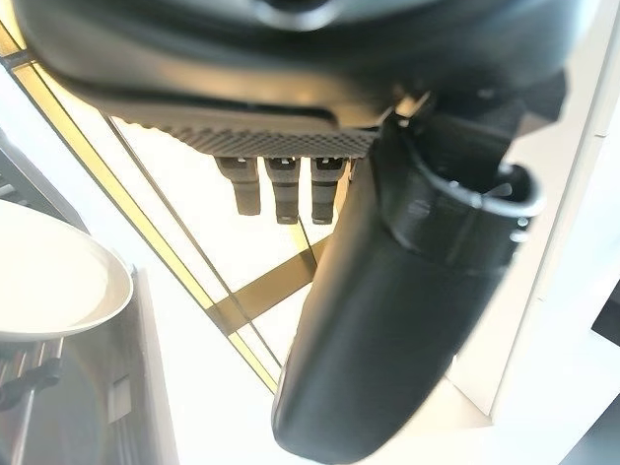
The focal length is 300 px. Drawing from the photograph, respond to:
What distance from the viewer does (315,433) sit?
0.073m

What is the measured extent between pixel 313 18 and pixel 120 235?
1.800ft

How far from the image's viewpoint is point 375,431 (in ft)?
0.231

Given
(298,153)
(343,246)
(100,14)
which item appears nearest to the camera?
(100,14)

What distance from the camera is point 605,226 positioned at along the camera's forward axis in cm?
68.4

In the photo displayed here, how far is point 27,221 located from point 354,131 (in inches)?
16.59

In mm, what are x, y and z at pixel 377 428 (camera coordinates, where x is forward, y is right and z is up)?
(70, 16, -47)

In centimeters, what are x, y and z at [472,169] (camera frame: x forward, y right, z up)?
(5.2, 2.9, 1.1)

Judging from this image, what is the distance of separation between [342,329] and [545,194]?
0.752m

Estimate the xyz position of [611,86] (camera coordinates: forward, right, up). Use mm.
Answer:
(459, 480, 233)

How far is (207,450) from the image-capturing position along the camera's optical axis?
0.325 metres

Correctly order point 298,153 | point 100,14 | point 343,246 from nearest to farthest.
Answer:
point 100,14, point 343,246, point 298,153

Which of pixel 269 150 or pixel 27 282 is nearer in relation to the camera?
pixel 269 150

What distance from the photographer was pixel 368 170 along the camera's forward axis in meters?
0.056

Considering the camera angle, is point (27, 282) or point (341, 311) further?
point (27, 282)

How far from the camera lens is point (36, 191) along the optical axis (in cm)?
36.8

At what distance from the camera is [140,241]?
0.563 metres

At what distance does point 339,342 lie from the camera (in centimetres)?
6.4

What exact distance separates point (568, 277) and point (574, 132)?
40.1 cm

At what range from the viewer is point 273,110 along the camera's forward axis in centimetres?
5.4

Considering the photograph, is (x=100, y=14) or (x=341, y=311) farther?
(x=341, y=311)

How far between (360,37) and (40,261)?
41.7cm

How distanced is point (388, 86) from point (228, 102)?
2.7cm
